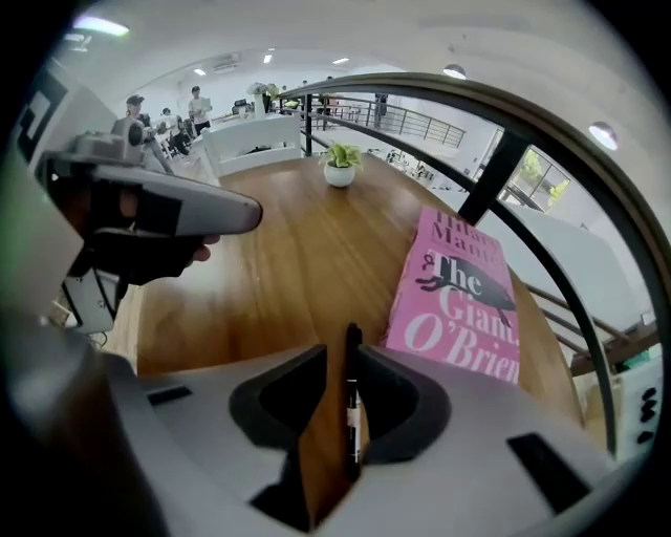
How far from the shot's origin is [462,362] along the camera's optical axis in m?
0.106

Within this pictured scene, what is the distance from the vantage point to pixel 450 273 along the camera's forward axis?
0.529 feet

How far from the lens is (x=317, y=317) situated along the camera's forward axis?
154 millimetres

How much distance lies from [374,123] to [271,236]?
5382 mm

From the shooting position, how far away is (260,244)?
0.204 metres

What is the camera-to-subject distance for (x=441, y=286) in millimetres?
151

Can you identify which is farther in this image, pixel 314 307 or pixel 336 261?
pixel 336 261

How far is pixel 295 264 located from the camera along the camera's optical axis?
189mm

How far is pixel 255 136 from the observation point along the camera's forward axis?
0.434 meters

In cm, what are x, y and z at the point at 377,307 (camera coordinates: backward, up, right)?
(-16.5, -4.5, 3.9)

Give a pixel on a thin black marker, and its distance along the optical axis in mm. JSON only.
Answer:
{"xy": [352, 406], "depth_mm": 103}

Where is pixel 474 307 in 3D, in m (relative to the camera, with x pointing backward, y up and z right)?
(-0.137, -0.044, 0.142)

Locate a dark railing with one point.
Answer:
[503, 157]

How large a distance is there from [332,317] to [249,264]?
0.125 meters

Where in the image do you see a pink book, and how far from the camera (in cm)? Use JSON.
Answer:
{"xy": [456, 282], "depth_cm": 15.4}

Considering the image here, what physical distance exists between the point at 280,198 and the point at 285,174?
11.3 cm

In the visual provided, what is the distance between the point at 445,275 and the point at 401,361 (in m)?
0.124

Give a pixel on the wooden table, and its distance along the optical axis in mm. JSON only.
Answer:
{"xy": [282, 273], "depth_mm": 181}

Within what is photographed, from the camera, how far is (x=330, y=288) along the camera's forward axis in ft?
0.571

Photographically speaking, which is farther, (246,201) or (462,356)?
(462,356)

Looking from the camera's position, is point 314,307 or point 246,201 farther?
point 314,307
